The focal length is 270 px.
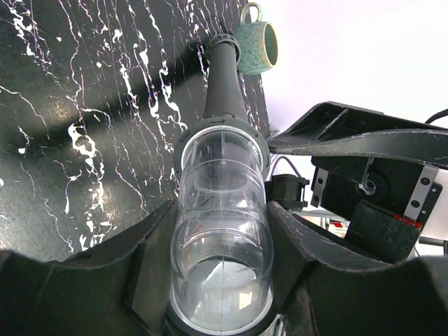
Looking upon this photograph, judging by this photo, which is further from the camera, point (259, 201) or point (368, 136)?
point (368, 136)

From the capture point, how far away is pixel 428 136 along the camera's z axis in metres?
0.17

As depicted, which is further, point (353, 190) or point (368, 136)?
point (353, 190)

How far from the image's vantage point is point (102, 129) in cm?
33.5

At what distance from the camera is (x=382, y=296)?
0.05 metres

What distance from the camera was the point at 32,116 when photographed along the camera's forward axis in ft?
0.88

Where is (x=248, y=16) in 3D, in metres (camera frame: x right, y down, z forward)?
(0.056, -0.362, 0.637)

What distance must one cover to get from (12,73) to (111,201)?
0.560ft

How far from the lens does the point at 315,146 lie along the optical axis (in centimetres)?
18.7

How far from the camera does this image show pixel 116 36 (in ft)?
1.15

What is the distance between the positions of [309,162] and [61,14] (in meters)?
0.77

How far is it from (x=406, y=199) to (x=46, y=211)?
1.105ft

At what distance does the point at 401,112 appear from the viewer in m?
0.69

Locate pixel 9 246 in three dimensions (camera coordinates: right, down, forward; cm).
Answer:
(-20.1, 7.0, 25.2)

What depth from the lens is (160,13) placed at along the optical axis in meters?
0.42

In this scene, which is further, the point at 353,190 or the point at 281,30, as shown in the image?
the point at 281,30

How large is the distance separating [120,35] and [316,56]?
21.22 inches
